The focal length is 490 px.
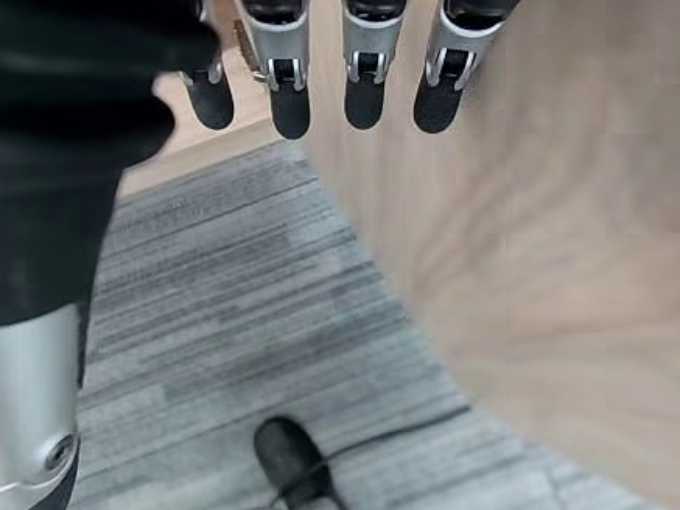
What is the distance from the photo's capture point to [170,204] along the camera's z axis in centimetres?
66.5

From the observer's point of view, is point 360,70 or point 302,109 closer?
point 360,70

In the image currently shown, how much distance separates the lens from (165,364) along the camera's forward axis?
631 millimetres

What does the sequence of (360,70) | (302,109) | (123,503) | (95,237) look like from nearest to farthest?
(95,237) < (360,70) < (302,109) < (123,503)

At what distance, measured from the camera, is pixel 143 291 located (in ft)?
2.117

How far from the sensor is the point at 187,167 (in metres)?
0.641

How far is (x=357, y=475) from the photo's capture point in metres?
0.617

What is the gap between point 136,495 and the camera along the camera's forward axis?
1.990ft

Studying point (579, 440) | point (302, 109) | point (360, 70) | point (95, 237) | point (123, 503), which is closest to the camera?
point (95, 237)

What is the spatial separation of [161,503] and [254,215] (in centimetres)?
38.3

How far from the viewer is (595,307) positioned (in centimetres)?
15.6

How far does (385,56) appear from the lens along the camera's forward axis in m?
0.144

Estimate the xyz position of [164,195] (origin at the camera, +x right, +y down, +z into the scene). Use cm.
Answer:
(-24.9, -8.5, 66.7)

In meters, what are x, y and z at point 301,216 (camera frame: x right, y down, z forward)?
(-0.054, -0.053, 0.666)

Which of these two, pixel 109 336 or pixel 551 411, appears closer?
pixel 551 411

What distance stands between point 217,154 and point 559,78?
57.5cm

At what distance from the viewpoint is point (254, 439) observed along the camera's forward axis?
0.621m

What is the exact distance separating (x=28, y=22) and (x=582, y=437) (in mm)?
230

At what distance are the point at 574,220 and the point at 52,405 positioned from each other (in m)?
0.134

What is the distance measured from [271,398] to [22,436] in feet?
1.833

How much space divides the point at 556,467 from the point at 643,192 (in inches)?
23.70

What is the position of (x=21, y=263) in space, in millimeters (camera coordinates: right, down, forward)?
(-47, 1, 67)
